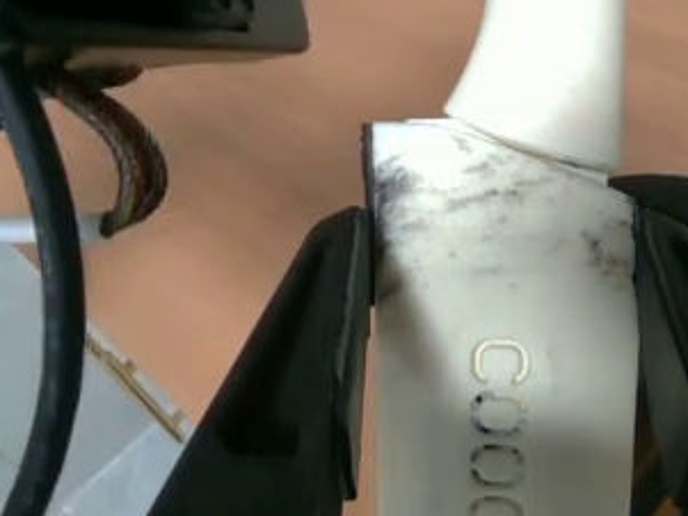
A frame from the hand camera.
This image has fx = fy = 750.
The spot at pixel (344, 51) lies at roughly 72.3 centimetres from the camera.
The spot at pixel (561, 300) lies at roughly 12.0 centimetres from the camera.
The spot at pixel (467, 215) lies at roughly 12.4 centimetres from the camera.
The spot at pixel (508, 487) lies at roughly 12.1 centimetres from the camera.
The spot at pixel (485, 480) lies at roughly 12.2 centimetres from the camera.
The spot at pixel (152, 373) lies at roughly 52.1 centimetres from the camera.
